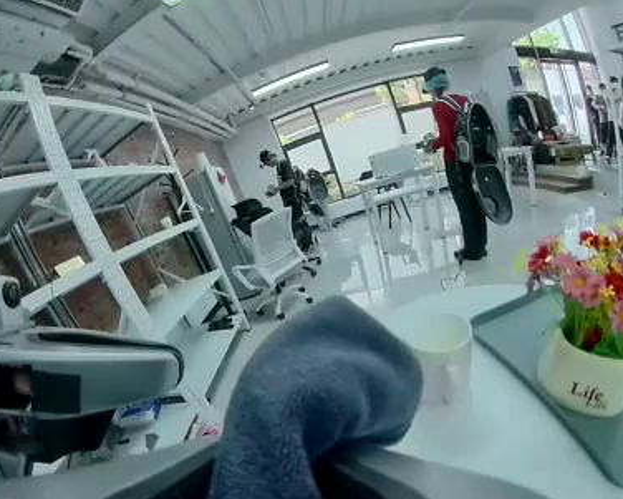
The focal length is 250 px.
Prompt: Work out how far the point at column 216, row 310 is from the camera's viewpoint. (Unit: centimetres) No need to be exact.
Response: 243 centimetres

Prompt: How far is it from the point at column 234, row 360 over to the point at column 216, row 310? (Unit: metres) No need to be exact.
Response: 0.99 metres

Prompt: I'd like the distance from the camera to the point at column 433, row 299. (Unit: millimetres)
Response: 508 millimetres

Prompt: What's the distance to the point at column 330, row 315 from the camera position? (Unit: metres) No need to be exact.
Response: 0.11 metres

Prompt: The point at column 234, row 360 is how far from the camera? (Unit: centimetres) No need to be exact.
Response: 156 centimetres

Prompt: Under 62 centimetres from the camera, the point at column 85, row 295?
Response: No

